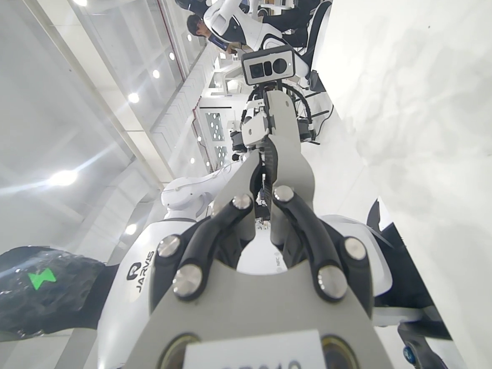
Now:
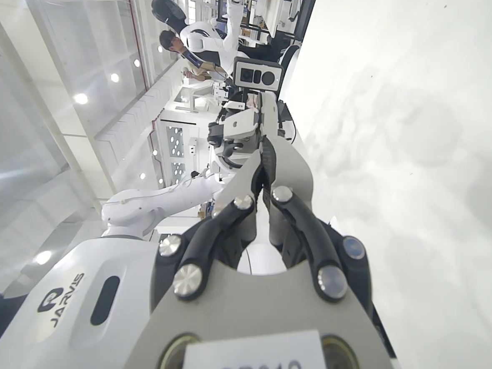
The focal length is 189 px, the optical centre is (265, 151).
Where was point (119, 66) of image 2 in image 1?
[158, 62]
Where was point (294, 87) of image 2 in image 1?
[326, 56]
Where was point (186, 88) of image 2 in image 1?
[218, 72]
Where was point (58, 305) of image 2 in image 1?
[139, 276]
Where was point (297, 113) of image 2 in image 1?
[331, 87]
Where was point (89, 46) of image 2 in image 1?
[131, 48]
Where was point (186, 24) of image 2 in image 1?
[207, 6]
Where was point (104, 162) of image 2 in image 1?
[160, 152]
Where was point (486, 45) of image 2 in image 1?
out of view
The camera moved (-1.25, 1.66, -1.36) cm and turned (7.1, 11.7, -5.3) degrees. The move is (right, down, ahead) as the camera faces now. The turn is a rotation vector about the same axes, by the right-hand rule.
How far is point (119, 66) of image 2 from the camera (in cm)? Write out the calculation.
Same point in image 1: (158, 62)
Lens distortion: small
Corrected for the turn = (158, 62) rotated by (-7.1, -11.7, 5.3) degrees = (117, 67)
Disparity in x = 117 - 119 = -2 px, too small to triangulate
Depth by eye ≈ 445.1 cm
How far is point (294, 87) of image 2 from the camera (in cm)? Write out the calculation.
Same point in image 1: (326, 56)
Lens distortion: small
Corrected for the turn = (326, 56) rotated by (-7.1, -11.7, 5.3) degrees = (290, 91)
Disparity in x = 290 - 294 = -4 px, too small to triangulate
Depth by eye ≈ 54.7 cm
